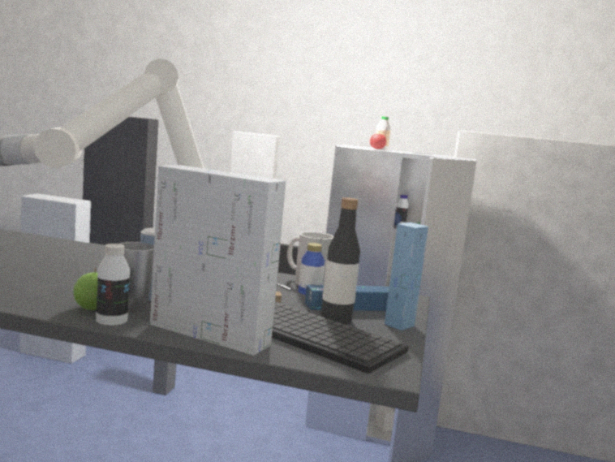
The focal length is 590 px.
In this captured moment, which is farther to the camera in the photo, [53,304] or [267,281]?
[53,304]

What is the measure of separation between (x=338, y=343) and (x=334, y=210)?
135.1 centimetres

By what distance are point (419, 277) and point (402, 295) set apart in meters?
0.05

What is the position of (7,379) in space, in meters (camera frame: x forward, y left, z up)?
(2.563, 1.320, -0.654)

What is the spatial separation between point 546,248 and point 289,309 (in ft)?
5.21

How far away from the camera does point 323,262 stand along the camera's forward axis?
49.25 inches

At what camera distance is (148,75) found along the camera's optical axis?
1.16 m

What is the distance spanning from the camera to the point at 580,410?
239.6cm

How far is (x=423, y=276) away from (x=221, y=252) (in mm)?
1256

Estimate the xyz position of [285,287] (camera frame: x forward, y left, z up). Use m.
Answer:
(1.281, 0.049, -0.124)

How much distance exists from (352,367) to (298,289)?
0.40 meters

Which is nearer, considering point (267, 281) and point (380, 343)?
point (267, 281)

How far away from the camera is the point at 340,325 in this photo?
102.9 cm

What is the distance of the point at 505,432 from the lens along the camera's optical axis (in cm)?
248.0

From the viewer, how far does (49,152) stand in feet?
3.26

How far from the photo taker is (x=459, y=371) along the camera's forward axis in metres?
2.49

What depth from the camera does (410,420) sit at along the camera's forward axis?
7.068ft

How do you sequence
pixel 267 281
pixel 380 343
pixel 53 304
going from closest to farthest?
pixel 267 281 → pixel 380 343 → pixel 53 304

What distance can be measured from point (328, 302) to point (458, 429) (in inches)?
68.00

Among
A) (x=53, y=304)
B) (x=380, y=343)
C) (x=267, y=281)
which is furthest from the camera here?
(x=53, y=304)

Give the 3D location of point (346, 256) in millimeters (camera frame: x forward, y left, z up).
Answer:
(1058, -69, -47)

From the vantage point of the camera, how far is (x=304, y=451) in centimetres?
224.0
